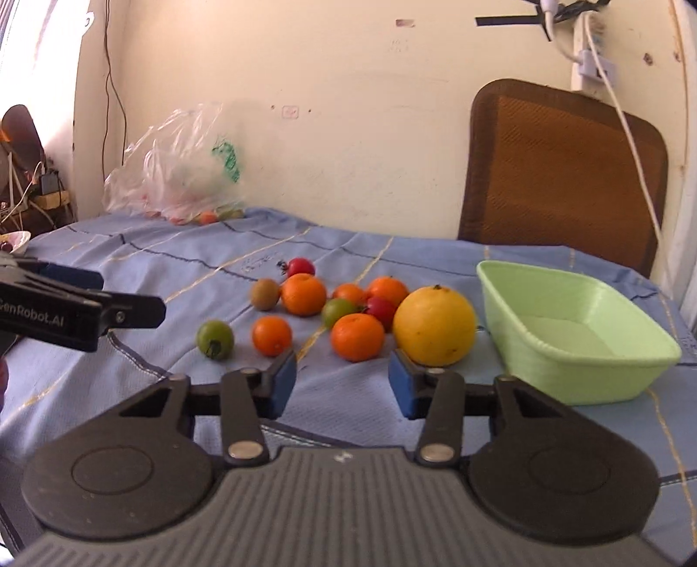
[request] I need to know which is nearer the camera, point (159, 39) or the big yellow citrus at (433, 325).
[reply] The big yellow citrus at (433, 325).
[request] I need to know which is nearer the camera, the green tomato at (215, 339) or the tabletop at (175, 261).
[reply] The green tomato.
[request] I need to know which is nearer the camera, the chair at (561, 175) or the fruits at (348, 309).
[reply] The fruits.
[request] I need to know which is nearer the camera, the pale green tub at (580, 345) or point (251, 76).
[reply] The pale green tub at (580, 345).
